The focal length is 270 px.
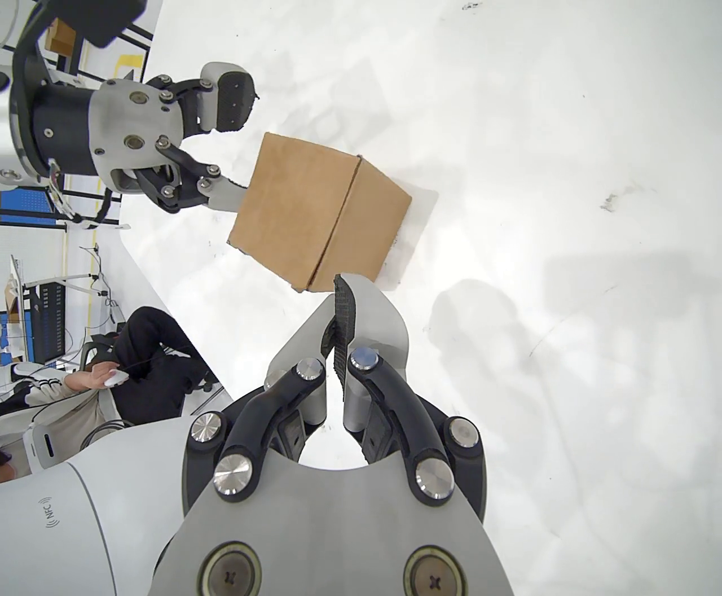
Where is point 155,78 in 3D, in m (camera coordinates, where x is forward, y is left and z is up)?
(0.193, 0.145, 0.155)

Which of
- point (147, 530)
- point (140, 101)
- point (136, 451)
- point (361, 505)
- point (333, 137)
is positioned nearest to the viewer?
point (361, 505)

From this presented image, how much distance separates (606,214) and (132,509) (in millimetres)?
531

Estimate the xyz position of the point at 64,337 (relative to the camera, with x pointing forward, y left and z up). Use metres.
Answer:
(2.349, 2.611, -0.493)

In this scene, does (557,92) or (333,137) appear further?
(333,137)

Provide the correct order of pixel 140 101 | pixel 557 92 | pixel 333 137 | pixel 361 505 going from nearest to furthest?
pixel 361 505 → pixel 557 92 → pixel 140 101 → pixel 333 137

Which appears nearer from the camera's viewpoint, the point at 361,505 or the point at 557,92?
the point at 361,505

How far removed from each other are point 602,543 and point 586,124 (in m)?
0.253

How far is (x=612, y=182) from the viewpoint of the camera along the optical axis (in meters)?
0.136

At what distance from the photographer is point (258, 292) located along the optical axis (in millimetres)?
315

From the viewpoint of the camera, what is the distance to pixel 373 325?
0.314ft

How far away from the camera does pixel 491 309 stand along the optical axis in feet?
0.580

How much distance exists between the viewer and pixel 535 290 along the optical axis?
0.531 ft

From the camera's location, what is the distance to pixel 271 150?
6.86 inches

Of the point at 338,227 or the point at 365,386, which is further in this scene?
the point at 338,227

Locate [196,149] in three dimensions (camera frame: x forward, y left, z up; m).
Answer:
(0.378, 0.216, 0.192)

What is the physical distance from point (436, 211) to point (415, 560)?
0.188m

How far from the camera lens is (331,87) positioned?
24.0 cm

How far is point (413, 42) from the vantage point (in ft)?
0.638

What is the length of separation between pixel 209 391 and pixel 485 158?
1.255m

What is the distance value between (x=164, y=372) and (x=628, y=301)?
1107 millimetres

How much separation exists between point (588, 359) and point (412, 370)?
0.113 m

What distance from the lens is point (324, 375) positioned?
0.276 ft
